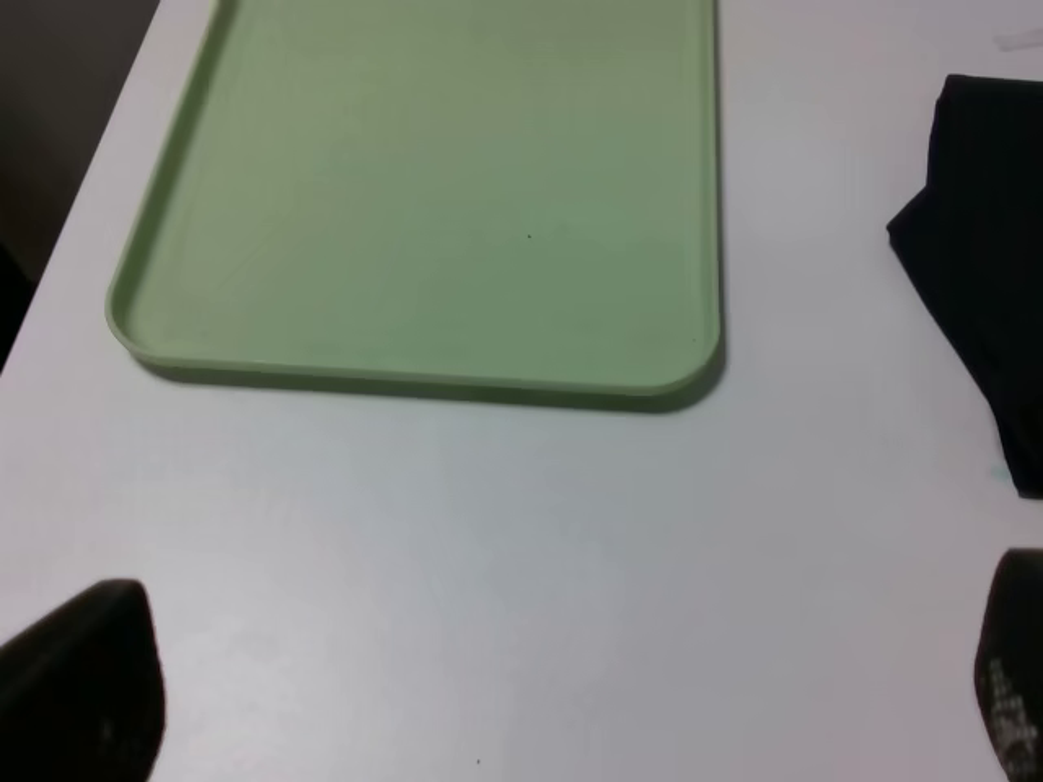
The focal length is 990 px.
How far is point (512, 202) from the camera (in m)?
0.48
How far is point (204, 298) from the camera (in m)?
0.45
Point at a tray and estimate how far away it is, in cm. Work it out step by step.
Location: (442, 196)
Edges: (144, 206), (719, 206)
Apparent size = 719 - 144 = 575 px
Real size ≈ 27.2 cm
Depth = focal length × real size / apparent size = 990 × 27.2 / 575 = 46.8 cm
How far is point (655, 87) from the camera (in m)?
0.52
